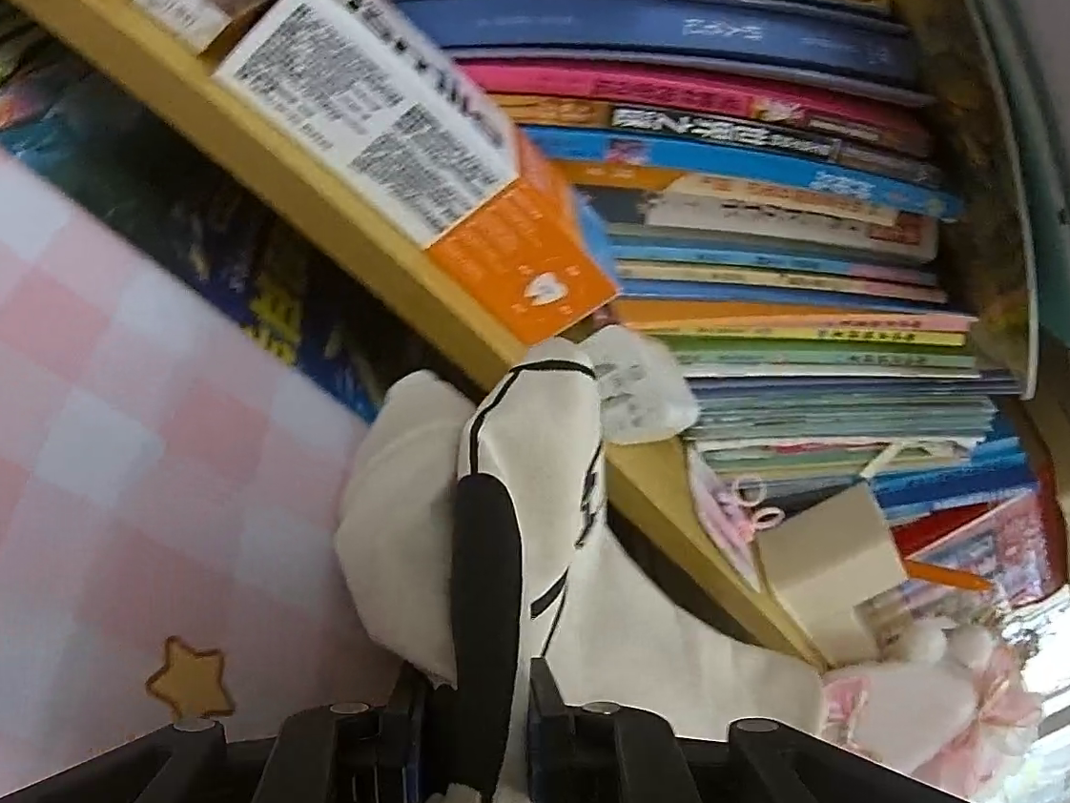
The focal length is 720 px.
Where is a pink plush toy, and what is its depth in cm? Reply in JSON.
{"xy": [944, 705], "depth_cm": 35.6}
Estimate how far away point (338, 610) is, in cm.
17.4
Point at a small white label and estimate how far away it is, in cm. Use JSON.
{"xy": [639, 390], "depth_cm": 25.8}
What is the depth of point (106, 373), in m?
0.148
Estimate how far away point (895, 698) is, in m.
0.362
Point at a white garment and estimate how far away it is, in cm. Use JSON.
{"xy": [554, 457], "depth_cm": 15.1}
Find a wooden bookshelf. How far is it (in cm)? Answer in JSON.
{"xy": [285, 162], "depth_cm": 17.7}
